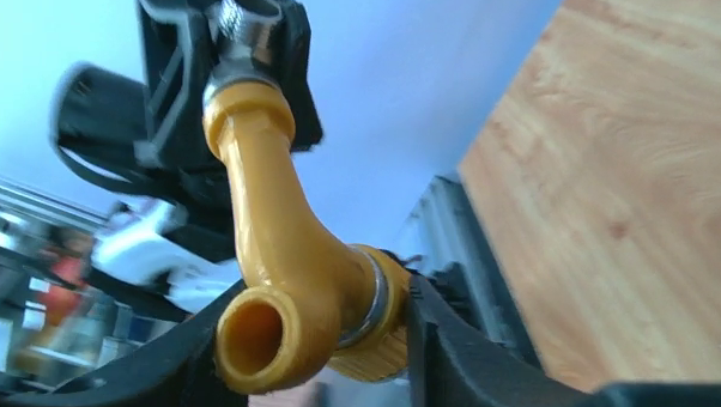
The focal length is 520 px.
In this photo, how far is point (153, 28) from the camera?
22.9 centimetres

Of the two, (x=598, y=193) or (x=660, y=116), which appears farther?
(x=598, y=193)

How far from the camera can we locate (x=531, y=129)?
61.3 centimetres

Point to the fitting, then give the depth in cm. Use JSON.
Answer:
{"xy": [249, 18], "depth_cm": 15.7}

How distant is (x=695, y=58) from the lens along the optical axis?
0.406m

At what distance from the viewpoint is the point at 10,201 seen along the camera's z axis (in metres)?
0.780

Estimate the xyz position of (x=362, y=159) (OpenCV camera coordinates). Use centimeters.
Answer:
(0.3, -6.5, 77.1)

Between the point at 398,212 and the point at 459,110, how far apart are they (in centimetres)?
18.5

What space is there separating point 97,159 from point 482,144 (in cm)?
54.0

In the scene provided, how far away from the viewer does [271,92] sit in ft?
0.484

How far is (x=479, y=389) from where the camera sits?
0.226 feet

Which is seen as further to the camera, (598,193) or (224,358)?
(598,193)

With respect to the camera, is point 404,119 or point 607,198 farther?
point 404,119

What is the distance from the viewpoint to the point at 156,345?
3.59 inches

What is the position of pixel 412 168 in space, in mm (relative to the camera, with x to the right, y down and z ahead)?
(78, -52, 775)

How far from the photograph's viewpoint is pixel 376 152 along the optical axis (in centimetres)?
76.4

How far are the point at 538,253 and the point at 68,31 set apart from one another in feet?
2.114

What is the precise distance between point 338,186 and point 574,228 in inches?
15.90

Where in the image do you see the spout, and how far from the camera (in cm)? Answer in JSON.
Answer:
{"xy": [283, 242], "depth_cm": 11.6}
